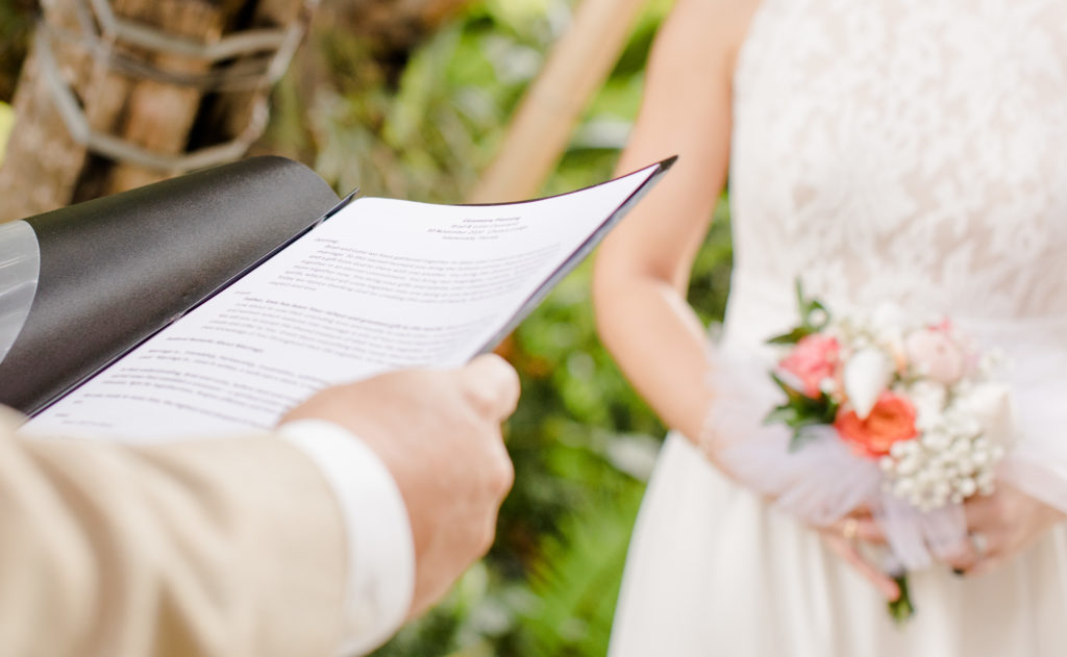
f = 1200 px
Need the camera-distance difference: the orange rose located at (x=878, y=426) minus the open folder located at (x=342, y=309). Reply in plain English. by 22.9 cm
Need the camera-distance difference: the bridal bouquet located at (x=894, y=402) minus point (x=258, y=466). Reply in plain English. by 34.1 cm
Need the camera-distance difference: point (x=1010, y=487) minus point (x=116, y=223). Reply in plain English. by 19.8 cm
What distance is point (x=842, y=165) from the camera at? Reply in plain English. Maybe 93.2 cm.
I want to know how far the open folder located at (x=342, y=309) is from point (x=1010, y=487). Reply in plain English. I'd say 49.8 cm.
